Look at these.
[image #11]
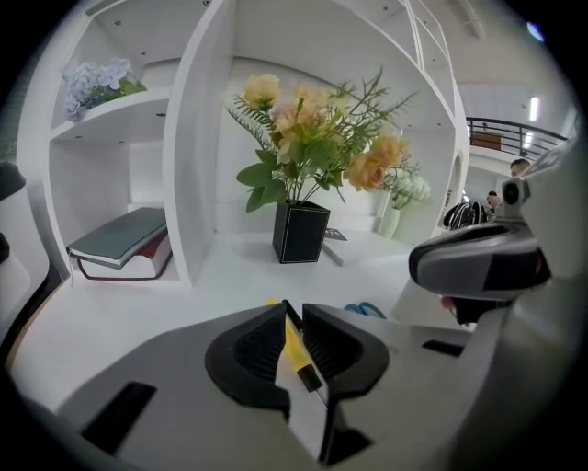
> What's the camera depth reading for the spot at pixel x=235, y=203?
around 36.6 centimeters
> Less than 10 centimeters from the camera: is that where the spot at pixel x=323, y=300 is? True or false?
false
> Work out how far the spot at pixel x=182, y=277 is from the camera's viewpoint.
around 16.5 centimeters
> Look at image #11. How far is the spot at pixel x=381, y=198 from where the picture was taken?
around 56.1 centimeters
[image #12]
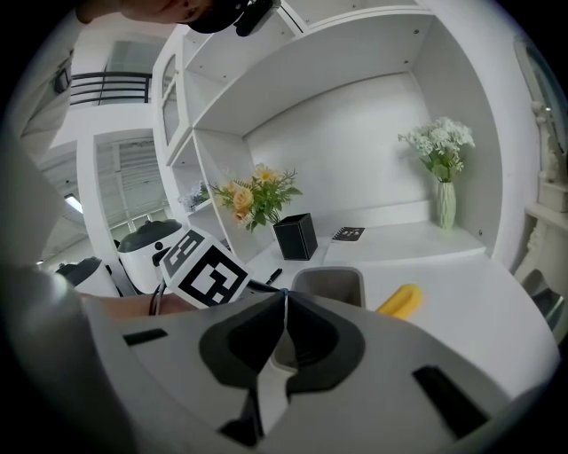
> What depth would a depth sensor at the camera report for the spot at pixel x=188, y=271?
around 10.1 centimeters
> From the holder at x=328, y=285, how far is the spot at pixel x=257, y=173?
around 22.0 centimeters
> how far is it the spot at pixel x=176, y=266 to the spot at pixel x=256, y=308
around 9.1 centimeters
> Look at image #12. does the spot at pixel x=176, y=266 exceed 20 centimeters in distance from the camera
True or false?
false
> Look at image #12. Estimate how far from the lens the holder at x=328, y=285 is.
around 17.3 centimeters
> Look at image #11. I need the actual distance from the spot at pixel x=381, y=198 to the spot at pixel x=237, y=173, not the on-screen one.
around 59.6 centimeters
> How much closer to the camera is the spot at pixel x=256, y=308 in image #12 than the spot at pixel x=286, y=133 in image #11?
4.4 centimeters
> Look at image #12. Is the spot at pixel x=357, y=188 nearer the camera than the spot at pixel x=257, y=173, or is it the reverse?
the spot at pixel x=257, y=173
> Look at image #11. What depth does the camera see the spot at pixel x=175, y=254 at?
around 14.8 centimeters
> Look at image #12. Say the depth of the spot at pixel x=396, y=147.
around 30.8 centimeters
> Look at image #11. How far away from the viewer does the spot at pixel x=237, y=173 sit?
around 34.9 centimeters
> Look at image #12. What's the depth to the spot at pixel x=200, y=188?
around 49.0 centimeters
